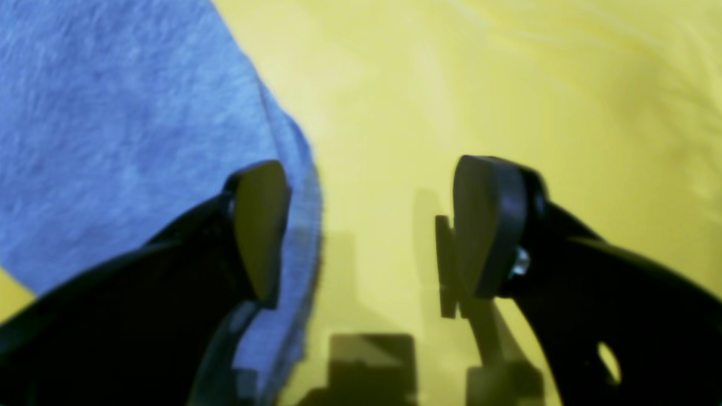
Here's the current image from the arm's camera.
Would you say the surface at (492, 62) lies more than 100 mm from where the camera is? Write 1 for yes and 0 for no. 1
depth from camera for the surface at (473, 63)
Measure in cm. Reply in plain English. The distance from the camera to the surface at (473, 63) is 16.4 cm.
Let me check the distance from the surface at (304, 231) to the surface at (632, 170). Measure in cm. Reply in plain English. Going straight from the surface at (304, 231) to the surface at (632, 170) covers 16.2 cm.
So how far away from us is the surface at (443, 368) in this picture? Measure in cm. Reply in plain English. From where the picture was taken, the surface at (443, 368) is about 12.0 cm away.
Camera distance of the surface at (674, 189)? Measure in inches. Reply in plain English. Measured from the camera, the surface at (674, 189) is 6.1 in away.
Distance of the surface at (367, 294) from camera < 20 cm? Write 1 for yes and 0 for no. 1
